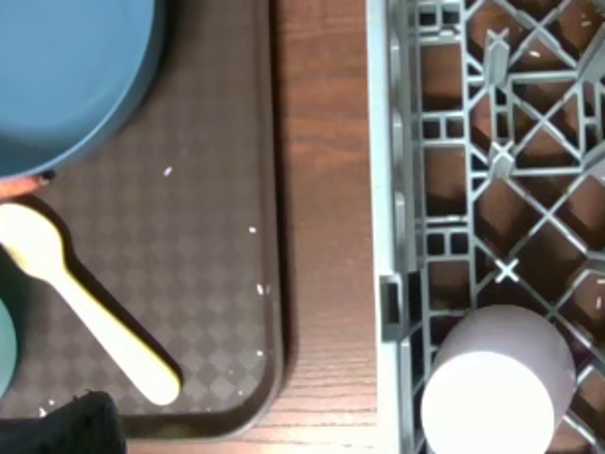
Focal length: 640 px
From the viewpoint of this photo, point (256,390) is 400 mm away.
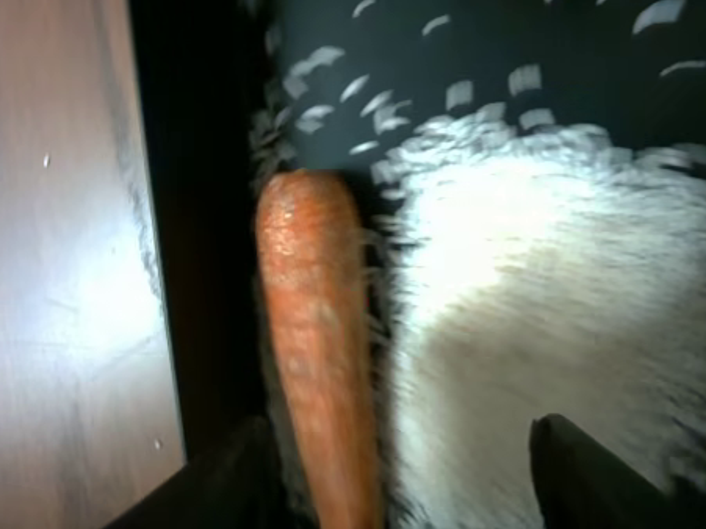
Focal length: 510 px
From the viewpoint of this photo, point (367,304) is 155 mm away.
